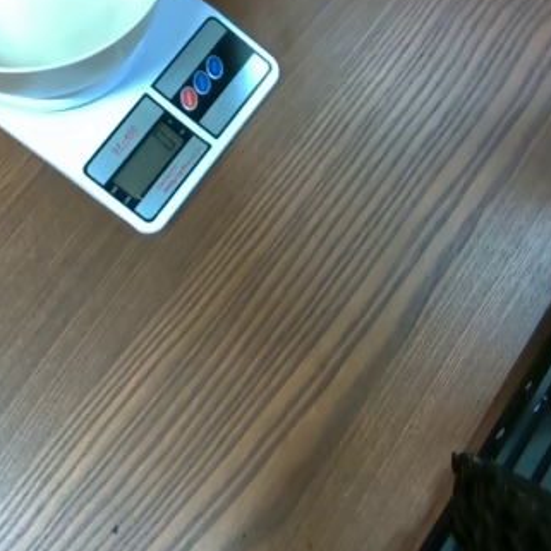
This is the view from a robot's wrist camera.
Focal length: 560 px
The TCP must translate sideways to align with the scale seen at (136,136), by 43 millimeters left.
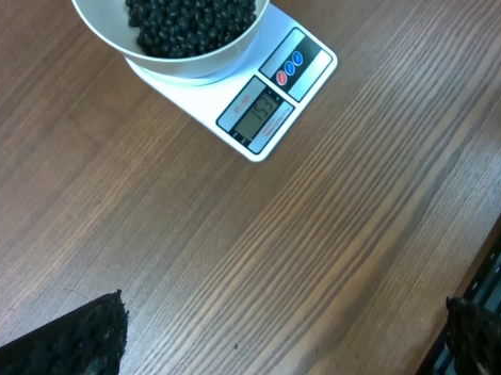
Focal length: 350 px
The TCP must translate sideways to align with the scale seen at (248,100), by 47 millimeters left.
